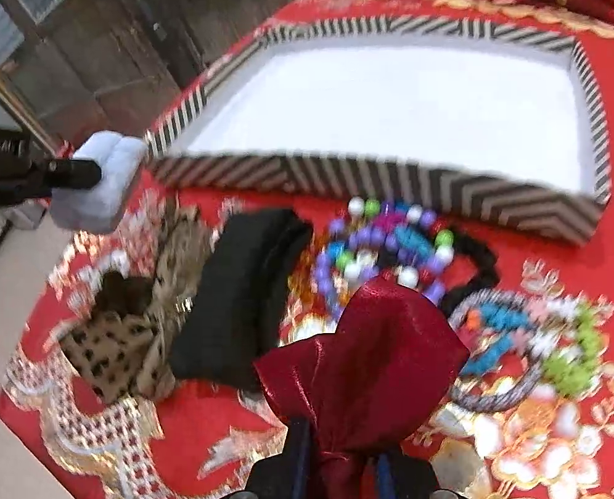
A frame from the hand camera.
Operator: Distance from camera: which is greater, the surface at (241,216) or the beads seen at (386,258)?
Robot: the surface at (241,216)
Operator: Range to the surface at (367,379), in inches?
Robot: 4.0 in
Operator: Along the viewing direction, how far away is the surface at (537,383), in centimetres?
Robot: 14.3 cm
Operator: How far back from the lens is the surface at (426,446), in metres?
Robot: 0.146 m
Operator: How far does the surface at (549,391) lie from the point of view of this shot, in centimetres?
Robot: 14.1 cm
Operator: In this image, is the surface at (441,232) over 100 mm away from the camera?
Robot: yes
